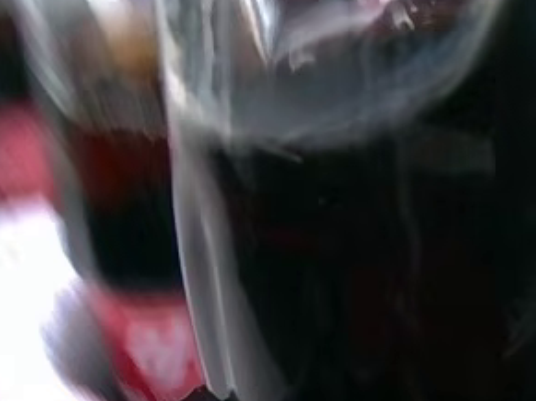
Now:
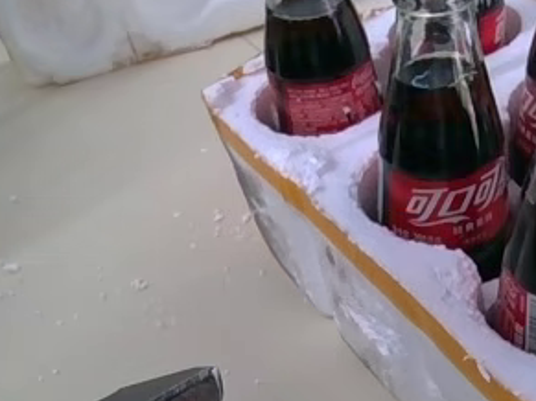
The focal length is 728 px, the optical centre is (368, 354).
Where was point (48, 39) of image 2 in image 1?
out of view
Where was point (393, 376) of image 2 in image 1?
out of view
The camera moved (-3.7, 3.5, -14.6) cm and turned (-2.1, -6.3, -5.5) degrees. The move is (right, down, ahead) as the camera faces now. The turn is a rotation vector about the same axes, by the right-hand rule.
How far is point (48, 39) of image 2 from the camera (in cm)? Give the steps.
Same point in image 1: out of view, so can't triangulate
Estimated depth ~ 54.4 cm
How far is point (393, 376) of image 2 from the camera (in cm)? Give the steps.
Same point in image 1: out of view, so can't triangulate
Estimated depth ~ 32.2 cm
